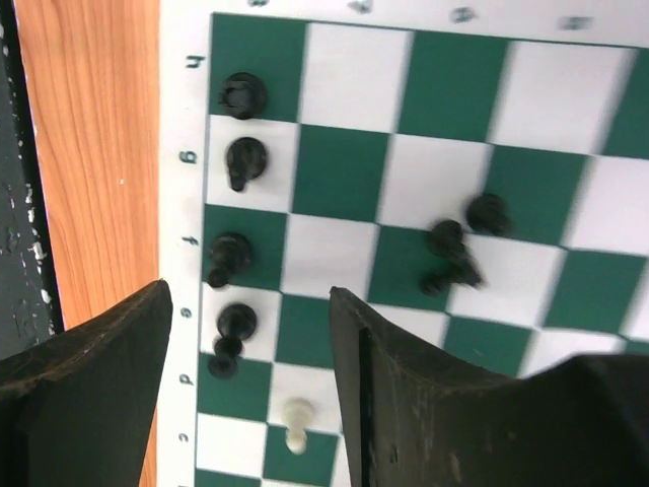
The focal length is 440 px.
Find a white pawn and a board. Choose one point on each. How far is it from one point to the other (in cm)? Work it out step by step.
White pawn: pixel (297, 410), depth ≈ 20.9 cm
Board: pixel (444, 101), depth ≈ 16.4 cm
Offset in the image plane ≈ 14.4 cm
Depth offset = 20.9 − 16.4 = 4.5 cm
Total distance = √(offset in the image plane² + depth offset²) = √(14.4² + 4.5²) = 15.1 cm
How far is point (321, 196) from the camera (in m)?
0.18
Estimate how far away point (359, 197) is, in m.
0.18
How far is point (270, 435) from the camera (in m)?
0.22
